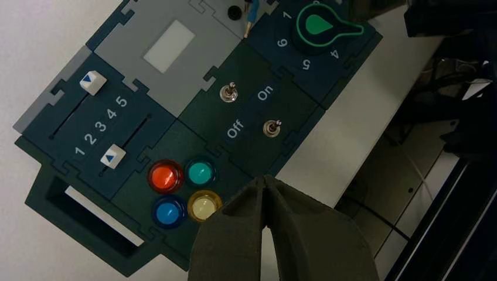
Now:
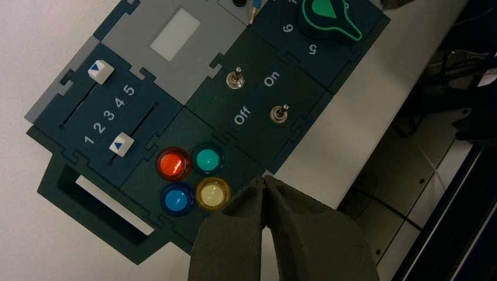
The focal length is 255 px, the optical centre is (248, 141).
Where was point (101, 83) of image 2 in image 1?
[92, 94]
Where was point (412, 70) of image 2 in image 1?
[403, 83]
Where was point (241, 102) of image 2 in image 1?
[235, 115]
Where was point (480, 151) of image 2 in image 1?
[466, 165]
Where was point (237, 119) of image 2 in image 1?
[229, 132]
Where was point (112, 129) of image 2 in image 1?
[103, 141]
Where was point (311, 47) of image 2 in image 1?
[305, 62]
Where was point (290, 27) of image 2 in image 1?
[285, 42]
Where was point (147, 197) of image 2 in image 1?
[139, 209]
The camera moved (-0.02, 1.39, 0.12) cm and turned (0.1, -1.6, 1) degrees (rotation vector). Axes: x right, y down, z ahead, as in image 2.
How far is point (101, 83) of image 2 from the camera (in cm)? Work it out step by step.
Match in image 1: (92, 94)
Lens distortion: small
With the camera's turn undone = (92, 94) rotated by (-0.1, 1.6, -1) degrees = (101, 98)
Shift in y = 98 − 83 = 15 px
Pixels from centre = 98 − 141 = -43 px
Depth = (focal length × move down − pixels from centre × move ahead) / shift = (255 × 1.39 − (-43) × 0.12) / 15 = (354.45 − (-5.16)) / 15 = 359.61 / 15 = 24.0 cm
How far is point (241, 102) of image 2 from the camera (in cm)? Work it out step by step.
Match in image 1: (235, 115)
Lens distortion: small
With the camera's turn undone = (235, 115) rotated by (-0.1, 1.6, -1) degrees = (242, 116)
Shift in y = 116 − 102 = 14 px
Pixels from centre = 116 − 141 = -25 px
Depth = (focal length × move down − pixels from centre × move ahead) / shift = (255 × 1.39 − (-25) × 0.12) / 14 = (354.45 − (-3)) / 14 = 357.45 / 14 = 25.5 cm
